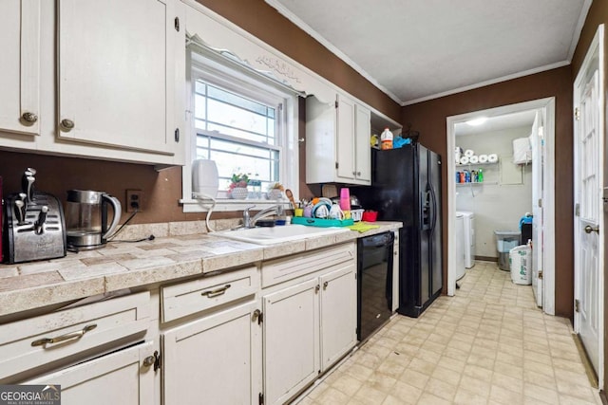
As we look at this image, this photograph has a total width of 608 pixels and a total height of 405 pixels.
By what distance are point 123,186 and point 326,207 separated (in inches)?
51.4

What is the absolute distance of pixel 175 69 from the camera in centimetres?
128

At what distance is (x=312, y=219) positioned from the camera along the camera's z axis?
207 centimetres

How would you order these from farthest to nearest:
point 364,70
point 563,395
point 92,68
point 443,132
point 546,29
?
point 443,132 → point 364,70 → point 546,29 → point 563,395 → point 92,68

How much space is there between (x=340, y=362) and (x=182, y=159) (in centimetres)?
164

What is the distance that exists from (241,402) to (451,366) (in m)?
1.45

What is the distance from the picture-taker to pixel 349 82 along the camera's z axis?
2682 millimetres

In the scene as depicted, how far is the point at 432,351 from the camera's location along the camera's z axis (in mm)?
2035

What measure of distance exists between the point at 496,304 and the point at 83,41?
3.90 m

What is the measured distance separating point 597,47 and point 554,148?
123 centimetres

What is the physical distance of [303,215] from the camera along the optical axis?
221 centimetres

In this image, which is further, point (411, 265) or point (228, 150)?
point (411, 265)

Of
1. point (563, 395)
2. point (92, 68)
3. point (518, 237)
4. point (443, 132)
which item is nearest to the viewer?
point (92, 68)

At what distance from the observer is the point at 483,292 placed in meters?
3.38

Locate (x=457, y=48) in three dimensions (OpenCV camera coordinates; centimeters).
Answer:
(136, -137, 243)

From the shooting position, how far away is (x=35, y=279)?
28.7 inches

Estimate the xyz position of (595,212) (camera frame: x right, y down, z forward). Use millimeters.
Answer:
(1915, 69, 1799)

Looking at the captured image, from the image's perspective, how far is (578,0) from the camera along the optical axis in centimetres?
186

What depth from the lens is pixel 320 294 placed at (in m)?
1.62

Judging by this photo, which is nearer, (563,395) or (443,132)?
(563,395)

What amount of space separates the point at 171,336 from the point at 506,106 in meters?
3.67

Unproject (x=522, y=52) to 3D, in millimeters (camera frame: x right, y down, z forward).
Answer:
(1999, -1370, 2496)

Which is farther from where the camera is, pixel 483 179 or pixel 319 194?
pixel 483 179
